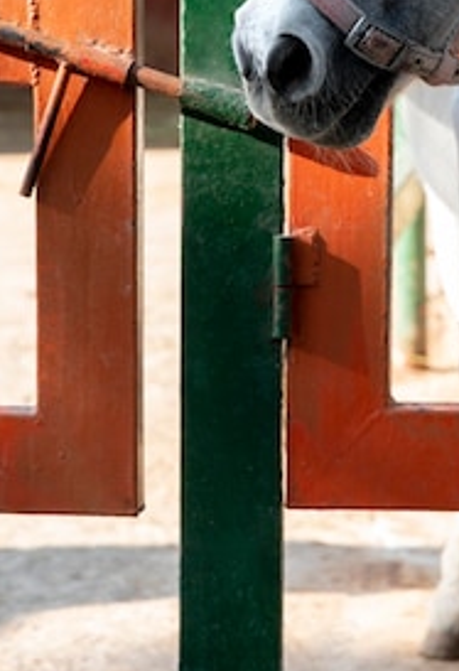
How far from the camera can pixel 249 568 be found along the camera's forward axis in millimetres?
4712

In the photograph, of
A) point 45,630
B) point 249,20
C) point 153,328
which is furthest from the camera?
point 153,328

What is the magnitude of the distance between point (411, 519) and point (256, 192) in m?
4.03

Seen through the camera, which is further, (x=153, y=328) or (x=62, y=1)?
(x=153, y=328)

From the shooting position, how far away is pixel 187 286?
4645 millimetres

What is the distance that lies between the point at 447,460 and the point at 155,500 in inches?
162

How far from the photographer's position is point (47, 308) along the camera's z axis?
4658 millimetres

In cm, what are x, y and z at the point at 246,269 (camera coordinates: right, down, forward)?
(2, -8, 462)

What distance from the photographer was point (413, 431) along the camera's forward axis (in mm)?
4623

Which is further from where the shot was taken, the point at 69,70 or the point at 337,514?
the point at 337,514

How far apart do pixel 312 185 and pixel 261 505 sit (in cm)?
38

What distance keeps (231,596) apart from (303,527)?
372cm

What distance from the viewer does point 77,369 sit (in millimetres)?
4683

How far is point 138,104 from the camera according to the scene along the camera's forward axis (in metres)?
4.60

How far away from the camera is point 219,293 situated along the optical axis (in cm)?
464

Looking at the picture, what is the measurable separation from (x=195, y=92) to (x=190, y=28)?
0.07 m

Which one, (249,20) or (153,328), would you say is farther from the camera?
(153,328)

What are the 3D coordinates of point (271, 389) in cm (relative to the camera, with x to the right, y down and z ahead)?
(5, 6, 464)

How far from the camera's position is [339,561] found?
8054 millimetres

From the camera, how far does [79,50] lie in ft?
14.8

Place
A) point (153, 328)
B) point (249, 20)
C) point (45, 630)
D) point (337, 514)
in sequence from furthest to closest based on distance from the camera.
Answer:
point (153, 328) → point (337, 514) → point (45, 630) → point (249, 20)

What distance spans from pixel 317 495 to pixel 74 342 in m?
0.33

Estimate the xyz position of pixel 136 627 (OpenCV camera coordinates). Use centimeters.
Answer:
(-17, 53, 726)
